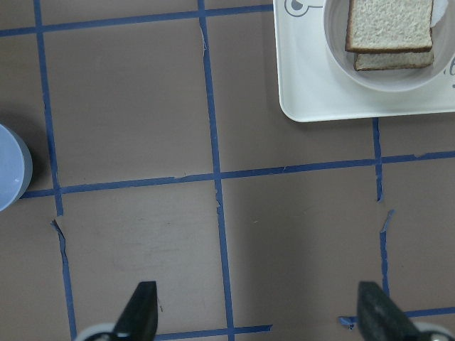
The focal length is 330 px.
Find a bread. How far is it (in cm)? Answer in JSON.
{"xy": [382, 26], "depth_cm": 44.3}
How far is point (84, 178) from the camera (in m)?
0.491
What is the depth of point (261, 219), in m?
0.493
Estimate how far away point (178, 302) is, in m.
0.500
